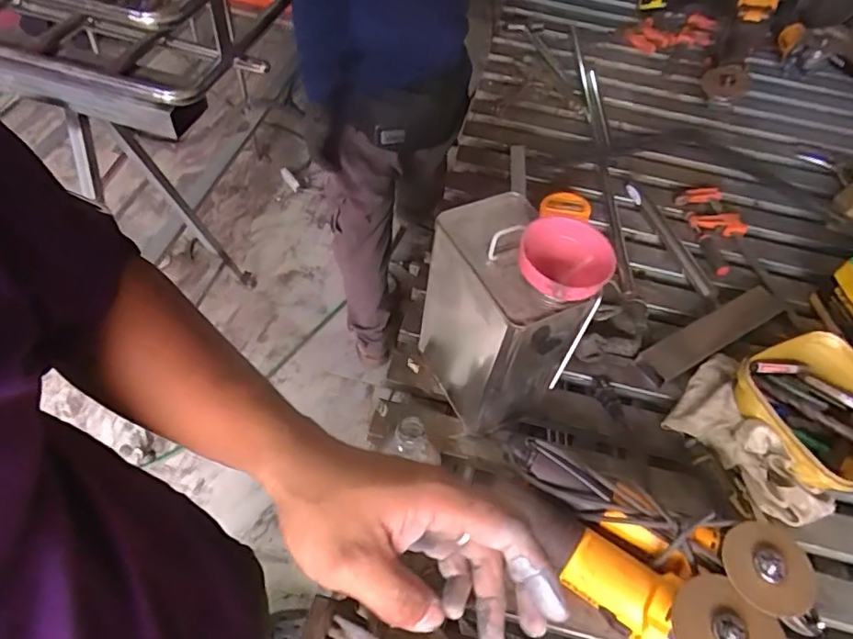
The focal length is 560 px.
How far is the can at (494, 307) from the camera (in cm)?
63.1
